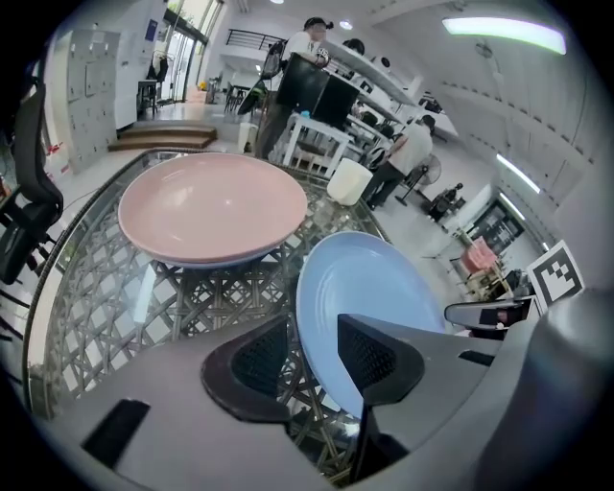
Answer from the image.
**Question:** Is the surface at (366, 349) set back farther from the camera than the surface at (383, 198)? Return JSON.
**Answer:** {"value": false}

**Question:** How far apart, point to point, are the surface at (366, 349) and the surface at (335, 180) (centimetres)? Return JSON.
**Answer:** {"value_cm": 33.2}

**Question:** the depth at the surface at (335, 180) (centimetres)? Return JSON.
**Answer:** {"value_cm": 32.4}

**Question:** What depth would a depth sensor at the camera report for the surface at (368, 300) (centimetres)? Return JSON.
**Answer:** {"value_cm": 17.1}

